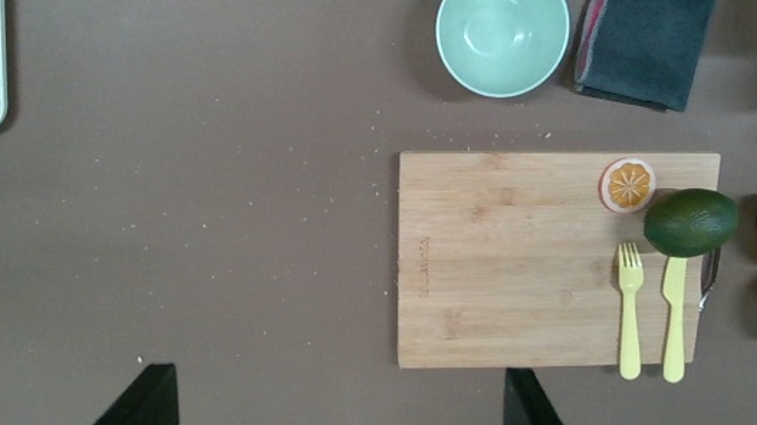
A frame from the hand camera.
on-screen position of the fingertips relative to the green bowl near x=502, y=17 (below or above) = below
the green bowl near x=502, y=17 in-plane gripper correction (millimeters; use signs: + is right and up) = 128, 169
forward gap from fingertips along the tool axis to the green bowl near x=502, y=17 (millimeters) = 385
